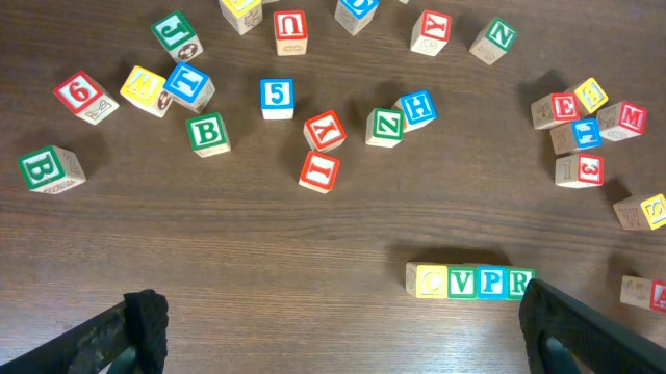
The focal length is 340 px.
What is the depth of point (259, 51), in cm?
34.9
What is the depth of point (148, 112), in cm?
32.7
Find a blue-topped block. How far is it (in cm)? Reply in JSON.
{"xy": [493, 274], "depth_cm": 32.3}
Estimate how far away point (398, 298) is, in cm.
33.9
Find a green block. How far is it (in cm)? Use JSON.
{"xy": [461, 273], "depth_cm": 31.9}
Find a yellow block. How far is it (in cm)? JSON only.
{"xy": [142, 88], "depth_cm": 29.9}
